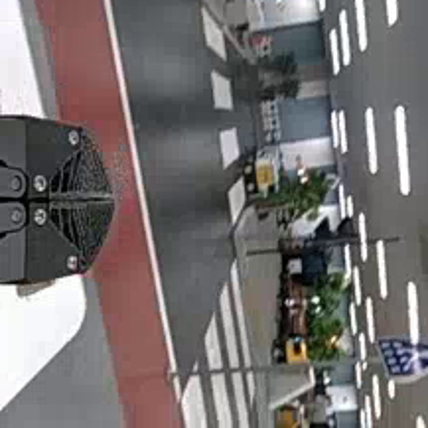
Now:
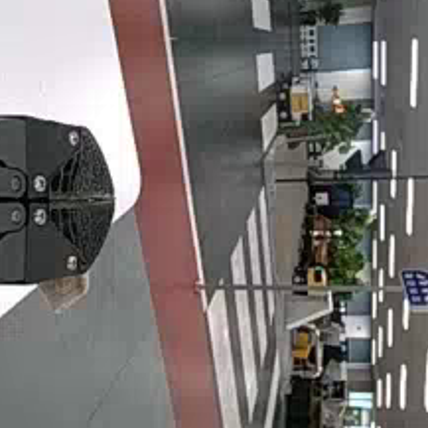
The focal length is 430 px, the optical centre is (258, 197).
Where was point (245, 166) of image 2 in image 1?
[215, 240]
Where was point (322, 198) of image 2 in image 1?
[295, 265]
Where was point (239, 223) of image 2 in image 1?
[211, 300]
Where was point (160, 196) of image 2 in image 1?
[126, 279]
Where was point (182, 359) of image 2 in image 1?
out of view
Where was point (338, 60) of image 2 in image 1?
[299, 131]
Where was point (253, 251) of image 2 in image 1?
[228, 328]
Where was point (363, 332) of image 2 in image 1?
[350, 403]
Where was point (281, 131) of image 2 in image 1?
[249, 203]
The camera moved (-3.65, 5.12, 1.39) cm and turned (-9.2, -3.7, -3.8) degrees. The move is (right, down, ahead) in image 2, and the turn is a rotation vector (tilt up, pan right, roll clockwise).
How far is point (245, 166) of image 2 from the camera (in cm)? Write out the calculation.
Match in image 1: (215, 240)
Lens distortion: small
Without the rotation = (215, 240) rotated by (9.2, 3.7, 3.8) degrees = (243, 169)
Parallax in y = 169 - 166 = 3 px, too small to triangulate
Depth by eye: about 530.1 cm
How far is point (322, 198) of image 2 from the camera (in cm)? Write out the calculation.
Match in image 1: (295, 265)
Lens distortion: small
Without the rotation = (295, 265) rotated by (9.2, 3.7, 3.8) degrees = (320, 199)
Parallax in x = 320 - 322 = -2 px, too small to triangulate
Depth by eye: about 1372.1 cm
